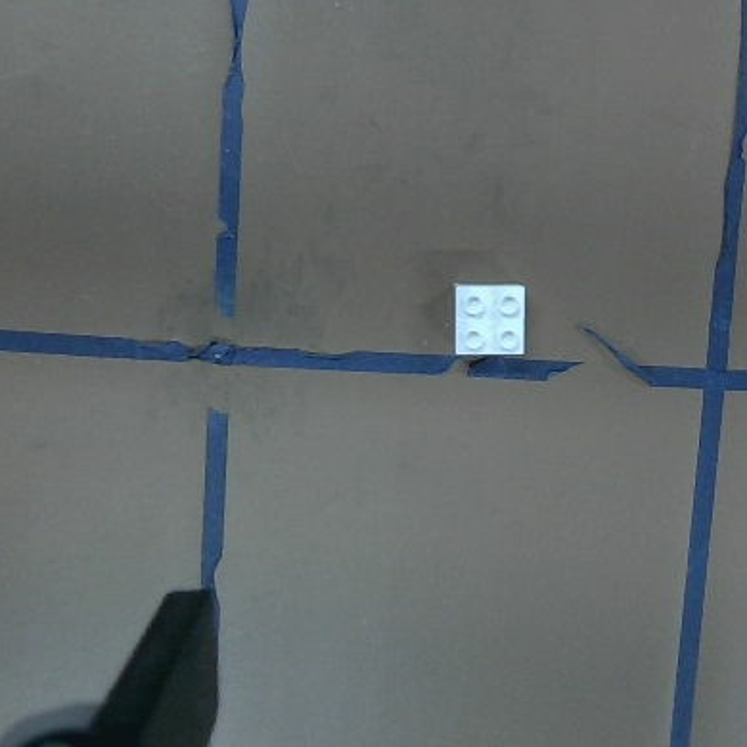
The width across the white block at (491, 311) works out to 3.1 cm.
